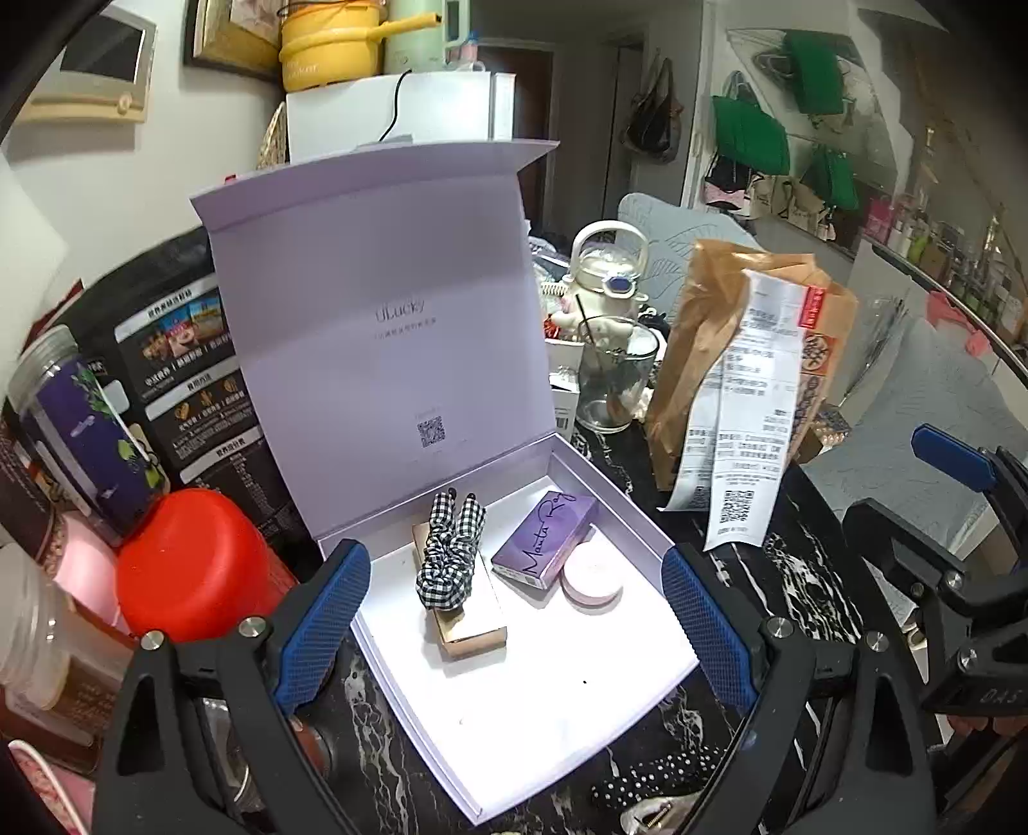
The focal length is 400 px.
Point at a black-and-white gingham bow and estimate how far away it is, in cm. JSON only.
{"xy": [451, 552], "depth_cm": 25.2}
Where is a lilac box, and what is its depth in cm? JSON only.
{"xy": [380, 294], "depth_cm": 23.1}
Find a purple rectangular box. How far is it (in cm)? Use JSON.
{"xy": [537, 549], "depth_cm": 29.0}
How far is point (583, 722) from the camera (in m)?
0.22
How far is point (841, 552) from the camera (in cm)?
31.1
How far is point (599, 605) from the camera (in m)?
0.28
